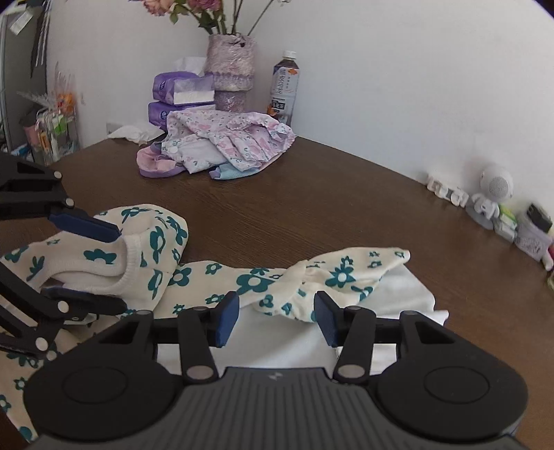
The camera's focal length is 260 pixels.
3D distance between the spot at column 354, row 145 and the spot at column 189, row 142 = 14.8 in.
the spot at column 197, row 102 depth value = 18.9 in.
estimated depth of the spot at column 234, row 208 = 13.1 in.
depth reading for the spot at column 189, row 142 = 16.1 in.
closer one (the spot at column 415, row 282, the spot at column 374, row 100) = The spot at column 415, row 282.
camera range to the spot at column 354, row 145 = 22.5 in.
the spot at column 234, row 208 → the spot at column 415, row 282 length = 9.4 in.
